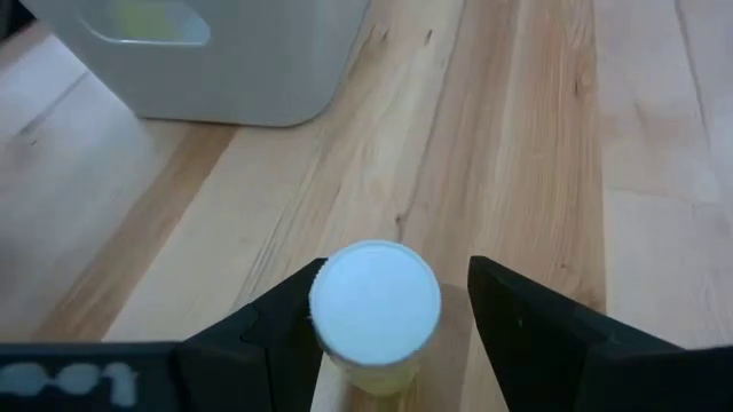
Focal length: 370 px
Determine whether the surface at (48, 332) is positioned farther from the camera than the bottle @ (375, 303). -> Yes.
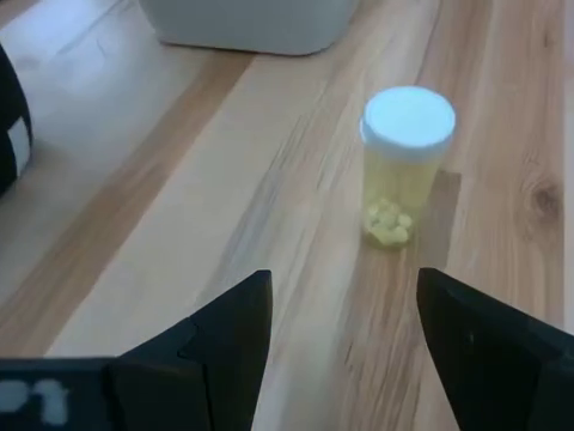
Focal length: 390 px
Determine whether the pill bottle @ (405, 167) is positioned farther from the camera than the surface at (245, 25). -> No.
